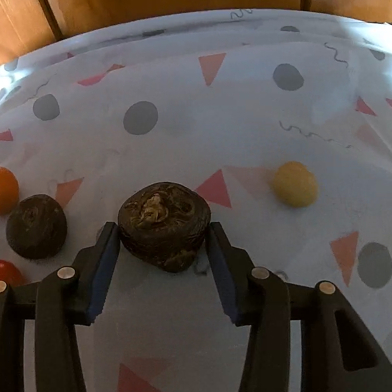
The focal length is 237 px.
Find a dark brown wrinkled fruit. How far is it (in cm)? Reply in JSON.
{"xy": [163, 227], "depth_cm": 10.7}
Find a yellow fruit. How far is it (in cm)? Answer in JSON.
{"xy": [296, 184], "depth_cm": 12.0}
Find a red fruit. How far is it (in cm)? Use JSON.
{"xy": [0, 273], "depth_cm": 10.7}
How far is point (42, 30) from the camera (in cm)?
29.2
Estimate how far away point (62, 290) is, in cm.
6.5
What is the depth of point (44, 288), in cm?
6.4
